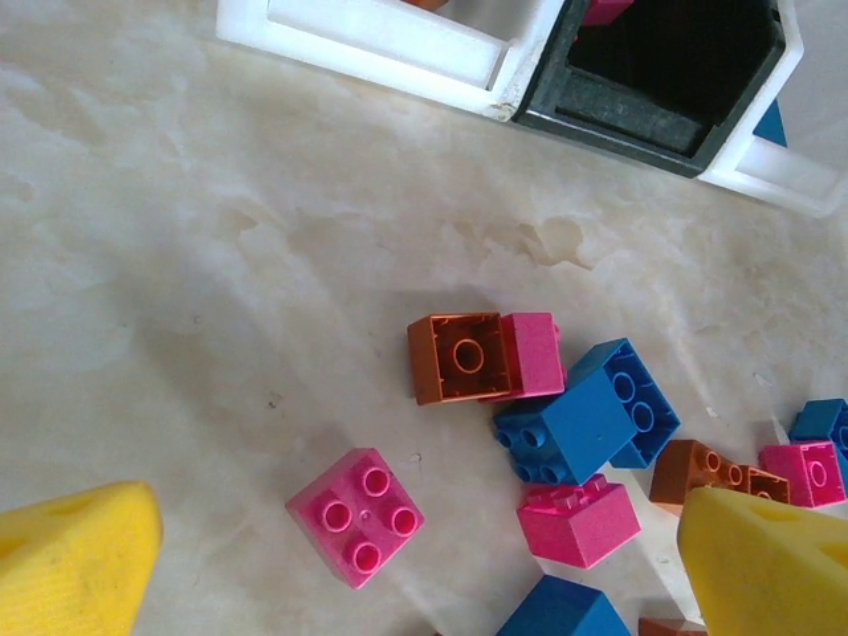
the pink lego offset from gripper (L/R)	Left 20 mm.
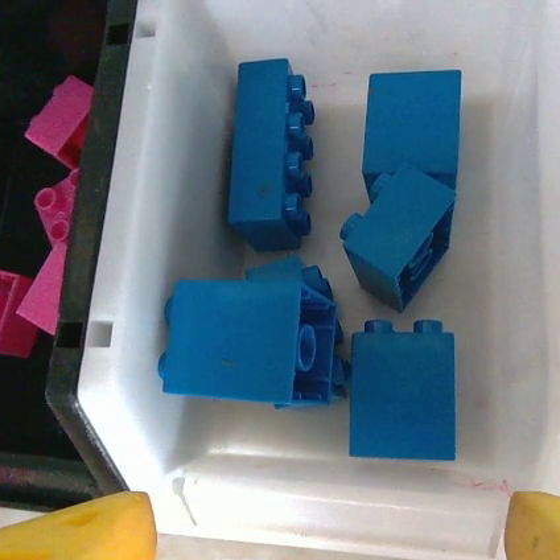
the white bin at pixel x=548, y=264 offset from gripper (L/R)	Right 49 mm.
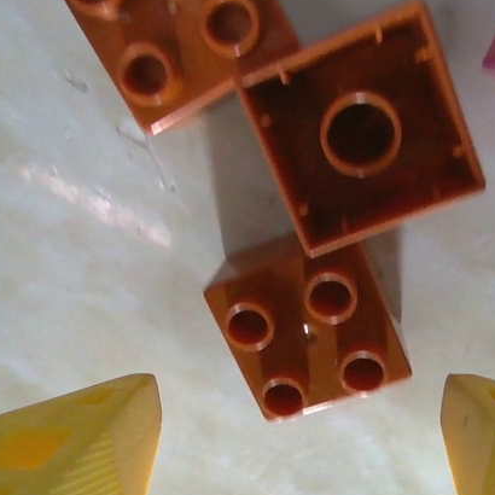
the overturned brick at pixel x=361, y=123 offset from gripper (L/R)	Right 11 mm.
